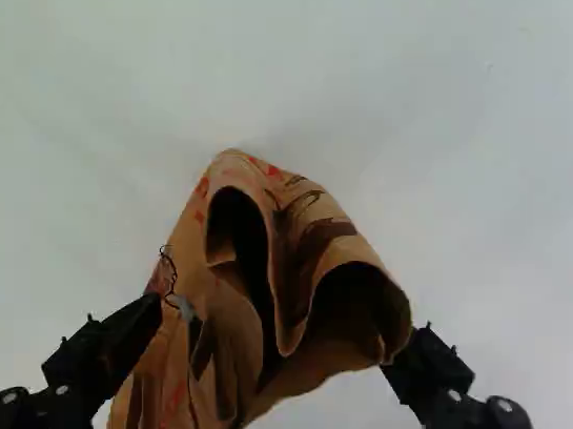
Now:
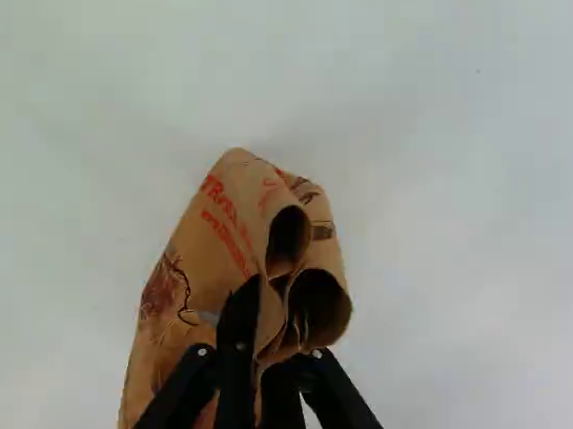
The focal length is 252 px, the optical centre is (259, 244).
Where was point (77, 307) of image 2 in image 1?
[69, 313]
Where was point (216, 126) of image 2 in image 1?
[213, 124]
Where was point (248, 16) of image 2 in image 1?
[248, 6]
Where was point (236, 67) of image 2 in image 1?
[234, 61]
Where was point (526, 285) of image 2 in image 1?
[537, 290]
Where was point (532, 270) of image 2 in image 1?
[544, 275]
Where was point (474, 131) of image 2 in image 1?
[486, 130]
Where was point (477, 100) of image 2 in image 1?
[490, 96]
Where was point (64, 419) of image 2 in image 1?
hidden
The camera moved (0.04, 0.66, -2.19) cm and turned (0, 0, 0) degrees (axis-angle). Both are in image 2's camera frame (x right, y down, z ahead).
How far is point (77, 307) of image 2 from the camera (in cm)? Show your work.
Match in image 1: (69, 313)
Lens distortion: small
Corrected for the turn = (69, 313) rotated by (0, 0, 0) degrees = (69, 313)
Disparity in x = 69 - 77 = -8 px, too small to triangulate
Estimated depth ~ 50.1 cm
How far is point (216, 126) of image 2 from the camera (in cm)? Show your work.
Match in image 1: (213, 124)
Lens distortion: small
Corrected for the turn = (213, 124) rotated by (0, 0, 0) degrees = (213, 124)
Disparity in x = 213 - 216 = -3 px, too small to triangulate
Estimated depth ~ 39.3 cm
